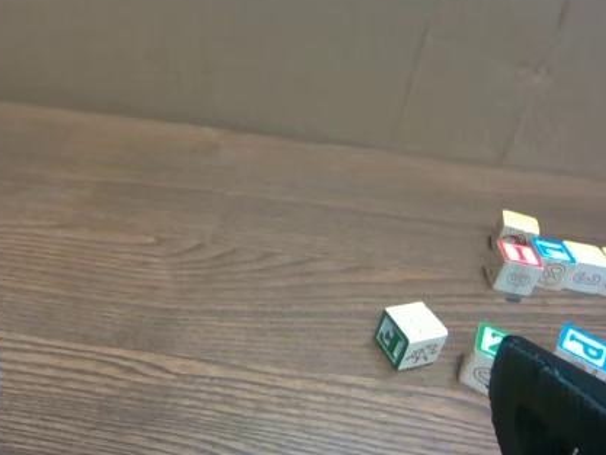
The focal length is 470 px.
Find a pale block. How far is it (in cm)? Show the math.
Location: (411, 333)
Opposite edges: (391, 306), (430, 362)
Size in pixels = √((430 − 391)² + (362 − 306)²) = 68 px
Physical size ≈ 4.4 cm
Depth = focal length × physical size ÷ size in pixels = 470 × 4.4 ÷ 68 = 30.4 cm
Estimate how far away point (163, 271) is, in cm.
36.6
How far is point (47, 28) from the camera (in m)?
0.581
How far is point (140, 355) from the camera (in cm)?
29.5
